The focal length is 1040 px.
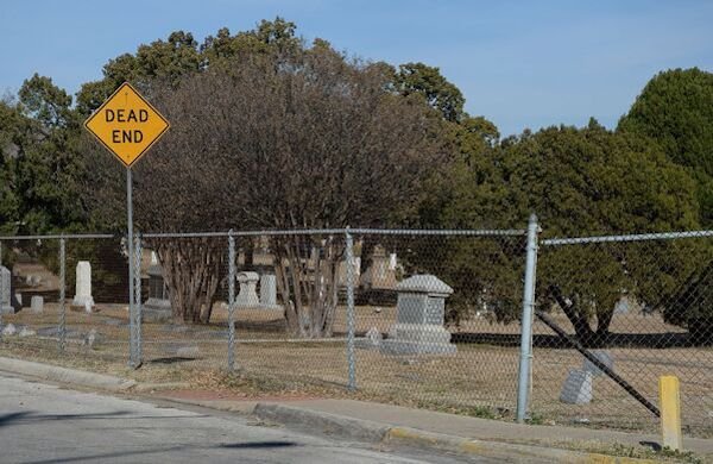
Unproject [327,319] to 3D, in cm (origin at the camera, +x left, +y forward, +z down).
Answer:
(59, 2117, 177)

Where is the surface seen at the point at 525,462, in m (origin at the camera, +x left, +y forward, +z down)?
(-1.44, 8.84, 1.95)

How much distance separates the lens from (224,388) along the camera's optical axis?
1354 centimetres

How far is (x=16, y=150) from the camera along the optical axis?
39.1 metres

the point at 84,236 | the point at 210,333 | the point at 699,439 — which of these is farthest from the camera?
the point at 210,333

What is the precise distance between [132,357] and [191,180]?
26.2ft

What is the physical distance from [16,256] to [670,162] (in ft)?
82.5

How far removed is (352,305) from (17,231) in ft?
97.7

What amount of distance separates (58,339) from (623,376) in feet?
32.4

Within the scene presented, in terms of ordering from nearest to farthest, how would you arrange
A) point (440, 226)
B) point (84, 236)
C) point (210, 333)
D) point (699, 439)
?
point (699, 439) < point (84, 236) < point (210, 333) < point (440, 226)

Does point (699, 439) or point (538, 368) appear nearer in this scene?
point (699, 439)

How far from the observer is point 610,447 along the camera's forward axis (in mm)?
8906

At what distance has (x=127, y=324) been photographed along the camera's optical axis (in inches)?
953

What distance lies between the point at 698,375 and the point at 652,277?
4.60 meters

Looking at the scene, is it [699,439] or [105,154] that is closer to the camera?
[699,439]

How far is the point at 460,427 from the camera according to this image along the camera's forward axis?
10102 millimetres

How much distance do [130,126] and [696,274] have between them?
13224 millimetres

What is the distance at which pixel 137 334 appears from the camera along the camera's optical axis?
50.0 ft

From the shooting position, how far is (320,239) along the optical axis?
21094mm

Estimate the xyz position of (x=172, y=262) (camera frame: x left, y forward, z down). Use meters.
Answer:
(4.61, 26.20, 0.76)

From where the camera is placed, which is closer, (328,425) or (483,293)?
(328,425)

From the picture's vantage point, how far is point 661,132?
26.6m

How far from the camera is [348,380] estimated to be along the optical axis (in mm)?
13336
